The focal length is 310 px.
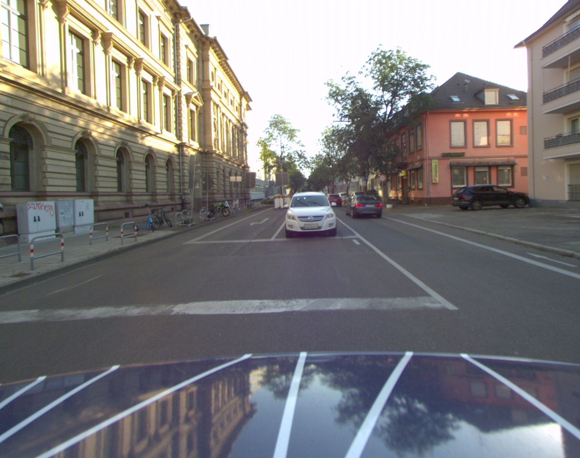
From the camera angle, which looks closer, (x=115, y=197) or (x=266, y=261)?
(x=266, y=261)

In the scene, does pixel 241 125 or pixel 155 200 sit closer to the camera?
pixel 155 200

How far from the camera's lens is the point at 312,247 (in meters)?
9.87

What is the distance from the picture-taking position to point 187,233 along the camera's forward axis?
15.0 meters

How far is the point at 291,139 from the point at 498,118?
92.7 feet

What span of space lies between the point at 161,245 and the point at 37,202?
5.31m

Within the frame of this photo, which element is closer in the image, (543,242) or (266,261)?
(266,261)

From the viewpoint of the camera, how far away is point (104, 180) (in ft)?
52.3

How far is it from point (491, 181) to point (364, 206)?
1590 centimetres

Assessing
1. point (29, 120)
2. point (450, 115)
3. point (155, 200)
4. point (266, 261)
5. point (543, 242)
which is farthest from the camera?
point (450, 115)

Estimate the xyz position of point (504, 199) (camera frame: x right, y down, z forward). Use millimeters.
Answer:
(13897, -1900, 19386)

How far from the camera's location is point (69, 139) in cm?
1349

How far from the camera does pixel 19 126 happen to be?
37.3ft

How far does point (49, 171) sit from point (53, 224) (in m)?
2.21

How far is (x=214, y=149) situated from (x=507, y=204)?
24.3m

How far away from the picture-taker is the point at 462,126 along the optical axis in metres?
25.7

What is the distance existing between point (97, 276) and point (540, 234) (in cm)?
1350

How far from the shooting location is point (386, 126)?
78.7 ft

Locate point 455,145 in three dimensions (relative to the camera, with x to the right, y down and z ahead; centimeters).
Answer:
(1454, -728, 2596)

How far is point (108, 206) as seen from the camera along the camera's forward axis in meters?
16.1

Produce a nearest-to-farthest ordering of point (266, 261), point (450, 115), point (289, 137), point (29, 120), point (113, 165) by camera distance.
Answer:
point (266, 261) → point (29, 120) → point (113, 165) → point (450, 115) → point (289, 137)

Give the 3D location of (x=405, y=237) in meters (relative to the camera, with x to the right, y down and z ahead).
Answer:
(4.24, 0.28, 11.26)

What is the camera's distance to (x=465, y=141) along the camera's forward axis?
25.8 m
